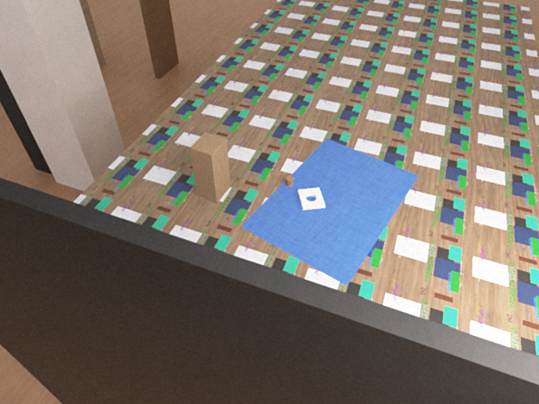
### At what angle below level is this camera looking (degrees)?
46

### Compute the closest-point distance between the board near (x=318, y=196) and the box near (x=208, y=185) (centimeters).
17

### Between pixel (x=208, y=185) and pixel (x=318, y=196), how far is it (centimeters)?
27

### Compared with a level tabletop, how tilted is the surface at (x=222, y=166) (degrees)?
90

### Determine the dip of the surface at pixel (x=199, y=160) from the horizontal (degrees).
90

